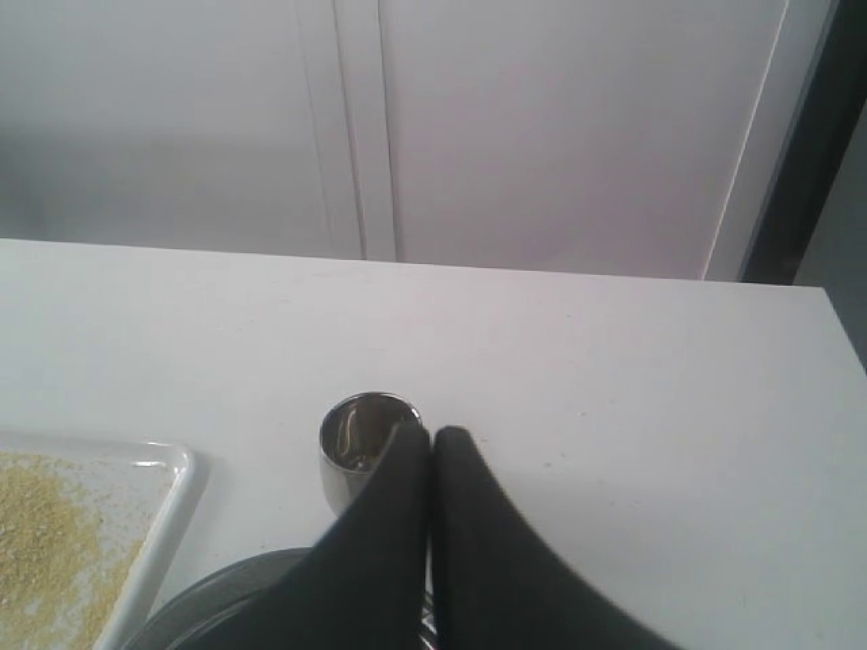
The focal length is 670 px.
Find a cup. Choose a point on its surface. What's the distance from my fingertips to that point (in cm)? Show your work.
Where the fingertips would meet: pixel (428, 473), depth ≈ 12.0 cm
Cup: pixel (350, 446), depth ≈ 48.0 cm
Forward = object depth - fingertip depth = 48.0 - 12.0 = 36.0 cm
Right of the fingertips ≈ -5.8 cm
Down from the fingertips ≈ 7.6 cm
Total distance = √(forward² + right² + down²) = √(36.0² + (-5.8)² + 7.6²) = 37.2 cm
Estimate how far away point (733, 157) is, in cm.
103.8
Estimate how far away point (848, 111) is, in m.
0.931
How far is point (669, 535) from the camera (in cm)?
46.7
